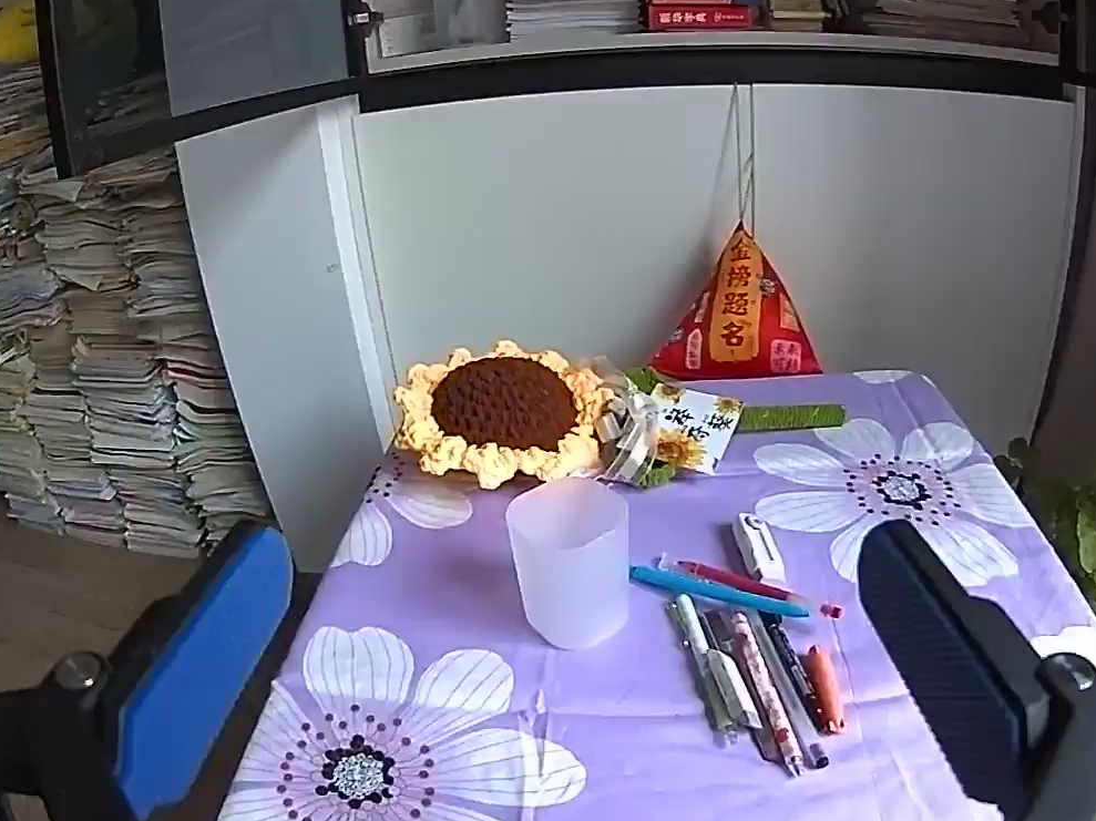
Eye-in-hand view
> If the gripper ignored the item closer to the image's bottom edge, which of the blue pen near 663,580 or the crocheted sunflower near 497,414 would it pick?
the crocheted sunflower
> Horizontally in the camera view, the space between the crocheted sunflower near 497,414 and the blue pen near 663,580 lies on which side of the blue pen near 663,580, left or right?
left
> A box must be placed so both the crocheted sunflower near 497,414 and the blue pen near 663,580 are to its left in the image. Which one should it sit just beside, the blue pen near 663,580 or the crocheted sunflower near 497,414?
the blue pen
